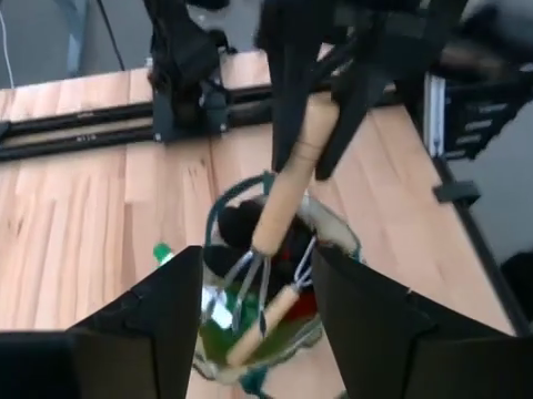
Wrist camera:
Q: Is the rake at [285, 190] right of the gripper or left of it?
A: Right
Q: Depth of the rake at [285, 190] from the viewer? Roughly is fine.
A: 19 centimetres
